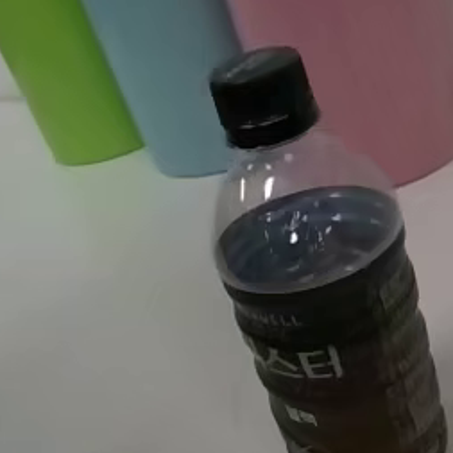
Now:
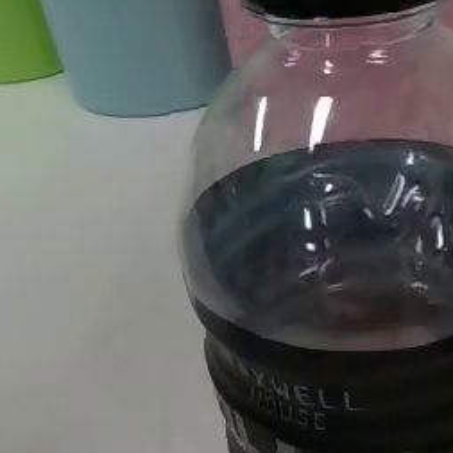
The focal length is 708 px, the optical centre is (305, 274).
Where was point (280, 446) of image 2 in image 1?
[270, 351]
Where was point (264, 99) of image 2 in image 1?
[243, 180]
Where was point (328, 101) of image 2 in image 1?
[270, 180]
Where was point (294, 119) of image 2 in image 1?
[257, 189]
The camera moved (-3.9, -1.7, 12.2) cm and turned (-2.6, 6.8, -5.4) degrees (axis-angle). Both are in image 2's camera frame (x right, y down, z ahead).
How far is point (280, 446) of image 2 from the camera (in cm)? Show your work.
Match in image 1: (270, 351)
Lens distortion: small
Corrected for the turn = (270, 351) rotated by (2.6, -6.8, 5.4) degrees = (180, 312)
Shift in y = 312 - 446 = -134 px
Pixels from centre = 312 - 274 = 38 px
Depth = (focal length × move down - pixels from centre × move ahead) / shift = (708 × (-1.7) - 38 × 12.2) / (-134) = (-1203.6 - 463.6) / (-134) = -1667.2 / (-134) = 12.4 cm
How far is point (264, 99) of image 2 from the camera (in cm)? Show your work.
Match in image 1: (243, 180)
Lens distortion: small
Corrected for the turn = (243, 180) rotated by (2.6, -6.8, 5.4) degrees = (167, 136)
Shift in x = 167 - 264 = -97 px
Pixels from centre = 167 - 305 = -138 px
Depth = (focal length × move right - pixels from centre × move ahead) / shift = (708 × (-3.9) - (-138) × 12.2) / (-97) = (-2761.2 - (-1683.6)) / (-97) = -1077.6 / (-97) = 11.1 cm
